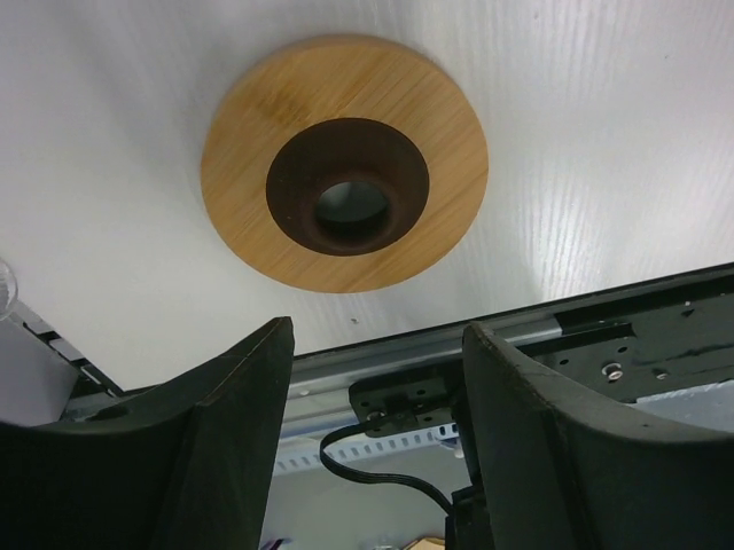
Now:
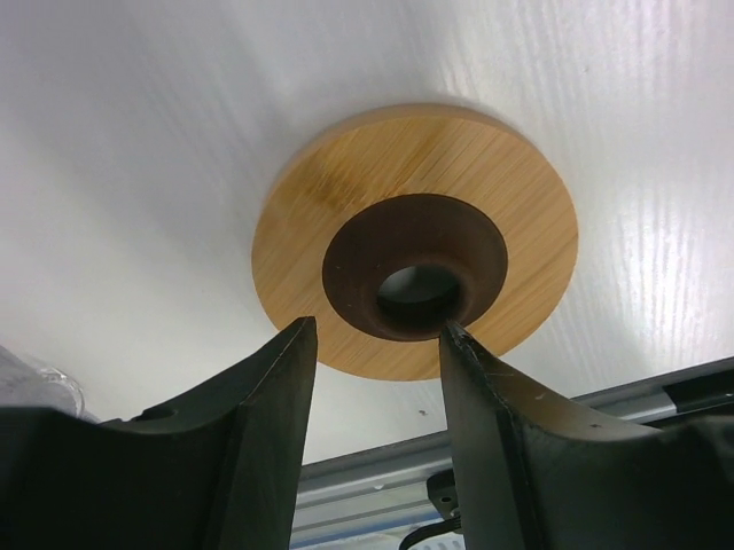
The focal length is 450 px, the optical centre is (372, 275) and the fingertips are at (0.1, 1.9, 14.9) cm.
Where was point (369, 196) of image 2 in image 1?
[314, 116]
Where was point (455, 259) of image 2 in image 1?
[385, 181]
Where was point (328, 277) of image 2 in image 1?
[271, 189]
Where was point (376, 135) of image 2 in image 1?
[323, 60]
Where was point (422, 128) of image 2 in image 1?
[363, 58]
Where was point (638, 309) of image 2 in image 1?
[545, 239]
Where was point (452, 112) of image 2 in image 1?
[390, 47]
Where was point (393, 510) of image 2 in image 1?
[316, 415]
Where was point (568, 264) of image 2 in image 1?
[478, 194]
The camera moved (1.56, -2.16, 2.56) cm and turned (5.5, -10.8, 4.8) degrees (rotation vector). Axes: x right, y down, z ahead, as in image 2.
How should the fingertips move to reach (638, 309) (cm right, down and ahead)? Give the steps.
Match in image 1: (545, 239)
Lens distortion: small
With the camera's turn undone = (545, 239) rotated by (-5.5, 10.8, -4.8) degrees = (648, 262)
Parallax in y = 262 - 309 = -47 px
Pixels from centre = 262 - 275 = -13 px
Depth = (focal length * move down - pixels from centre * move ahead) / parallax = (450 * (-2.16) - (-13) * 2.56) / (-47) = (-972 - (-33.28)) / (-47) = -938.72 / (-47) = 20.0 cm
Right of the camera = (x - centre x) * depth / focal length = (638 - 372) * 20.0 / 450 = 11.8 cm
Down from the camera = (y - centre y) * depth / focal length = (309 - 275) * 20.0 / 450 = 1.5 cm
Offset = (right, down, depth) - fingertips = (11.8, 1.5, 20.0) - (0.1, 1.9, 14.9) = (11.7, -0.4, 5.1) cm
Between the fingers? no
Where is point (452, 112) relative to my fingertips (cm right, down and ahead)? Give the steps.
Match in image 1: (390, 47)
Lens distortion: too large to triangulate
Estimated depth ~ 13.5 cm
Right of the camera = (x - centre x) * depth / focal length = (452 - 372) * 13.5 / 450 = 2.4 cm
Down from the camera = (y - centre y) * depth / focal length = (112 - 275) * 13.5 / 450 = -4.9 cm
Offset = (right, down, depth) - fingertips = (2.4, -4.9, 13.5) - (0.1, 1.9, 14.9) = (2.3, -6.8, -1.4) cm
Between the fingers? no
